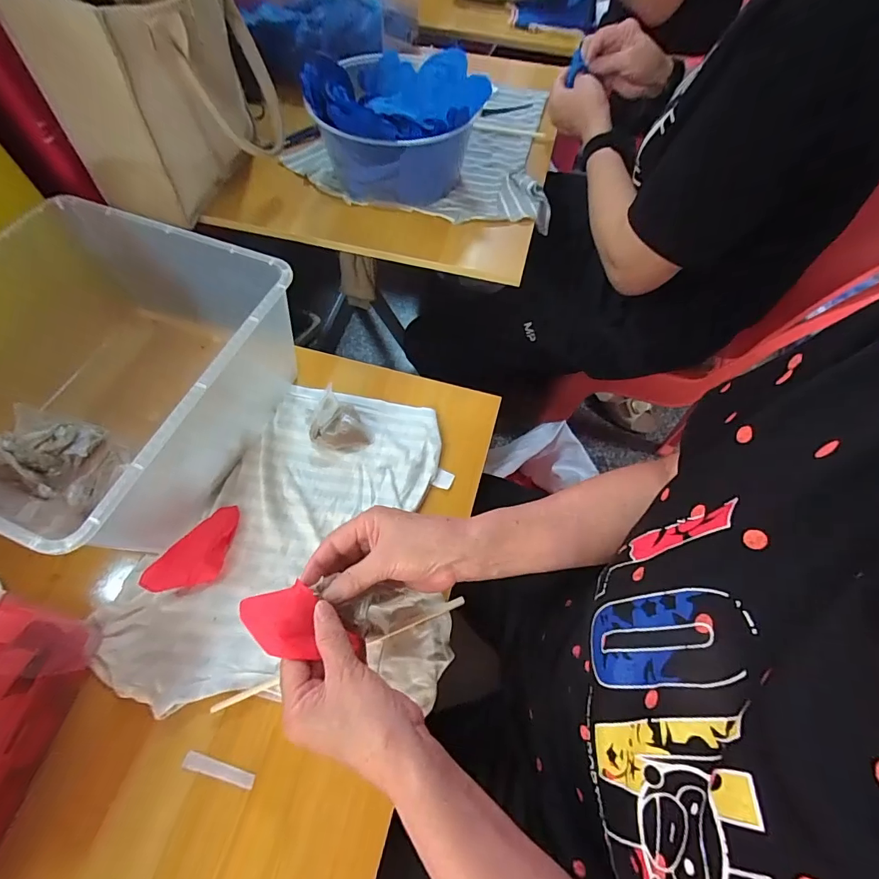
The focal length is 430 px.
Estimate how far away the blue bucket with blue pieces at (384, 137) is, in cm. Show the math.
Edges: (302, 91), (492, 91)
Real size ≈ 26.3 cm
Size in pixels = 492 - 302 = 190 px
Distance from the camera = focal length * real size / size in pixels = 430 * 26.3 / 190 = 59.5 cm
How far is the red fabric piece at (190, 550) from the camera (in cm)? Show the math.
Edges: (142, 588), (239, 509)
Real size ≈ 11.9 cm
Size in pixels = sqrt((239 - 142)^2 + (588 - 509)^2) = 125 px
Distance from the camera = focal length * real size / size in pixels = 430 * 11.9 / 125 = 40.9 cm
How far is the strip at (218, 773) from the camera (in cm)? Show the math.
Edges: (183, 758), (254, 782)
Real size ≈ 6.0 cm
Size in pixels = sqrt((254 - 183)^2 + (782 - 758)^2) = 75 px
Distance from the camera = focal length * real size / size in pixels = 430 * 6.0 / 75 = 34.4 cm
